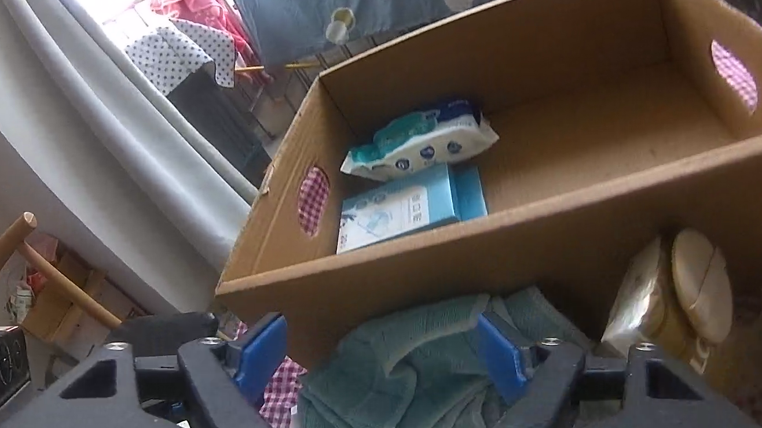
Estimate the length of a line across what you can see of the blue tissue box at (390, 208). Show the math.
Actual size ~ 12.4 cm
Opposite edges: (340, 221), (480, 185)
Size in pixels = sqrt((480 - 340)**2 + (221 - 185)**2) = 145 px
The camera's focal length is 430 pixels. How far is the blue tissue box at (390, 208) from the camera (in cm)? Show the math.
Distance = focal length * actual size / size in pixels = 430 * 12.4 / 145 = 36.8 cm
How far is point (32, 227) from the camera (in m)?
0.532
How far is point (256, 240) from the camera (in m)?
0.287
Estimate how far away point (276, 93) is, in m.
2.001
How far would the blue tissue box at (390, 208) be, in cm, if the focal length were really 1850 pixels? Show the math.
Distance = focal length * actual size / size in pixels = 1850 * 12.4 / 145 = 158.2 cm
